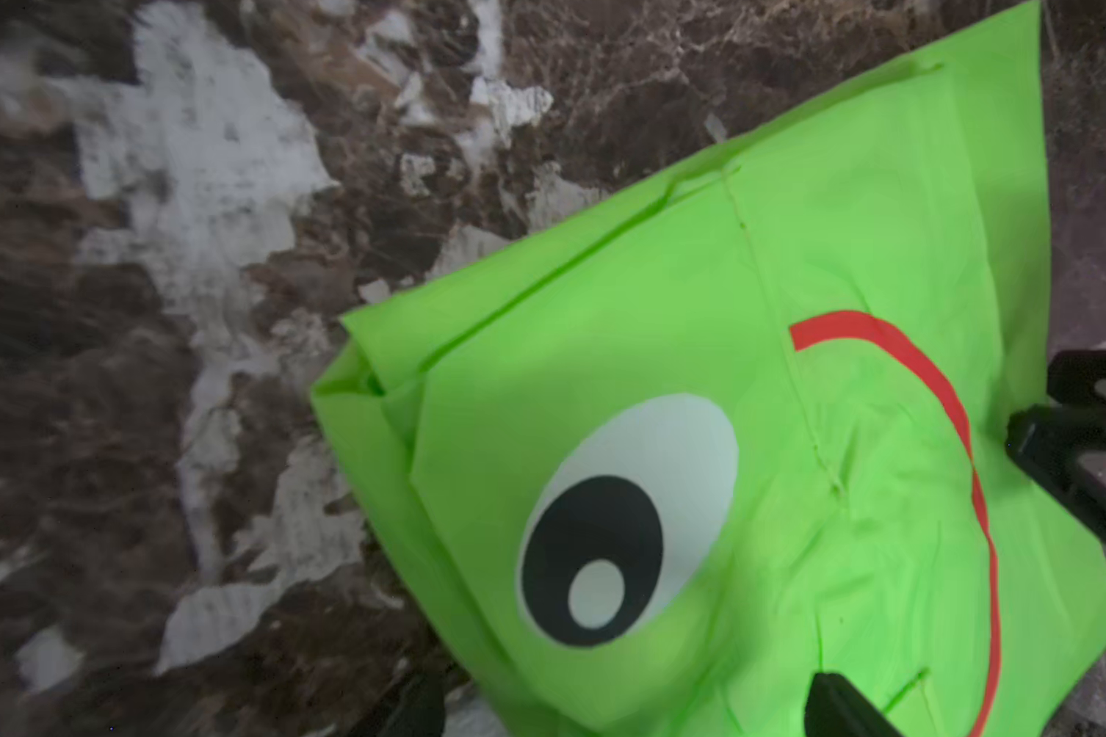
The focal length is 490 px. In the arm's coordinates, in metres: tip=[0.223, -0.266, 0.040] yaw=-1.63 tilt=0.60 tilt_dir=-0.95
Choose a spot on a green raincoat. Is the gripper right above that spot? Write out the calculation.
Green raincoat: pixel (697, 360)
Spot straight below the gripper: (603, 666)
Error right in the image ≈ 0.023 m
Error up in the image ≈ 0.060 m
Image right, in the arm's axes = (cos(yaw), sin(yaw)) = (cos(-1.63), sin(-1.63)) = (-0.059, -0.998)
Image up, in the arm's axes = (-sin(yaw), cos(yaw)) = (0.998, -0.059)
Move = error right * image right + error up * image up = 0.023 * (-0.059, -0.998) + 0.060 * (0.998, -0.059) = (0.059, -0.026) m
Target = tip + move = (0.223, -0.266) + (0.059, -0.026) = (0.282, -0.292) m
Distance to move = sqrt(0.059^2 + (-0.026)^2) = 0.064 m
Lined up (within 0.02 m)? 0.064 >= 0.02, so no
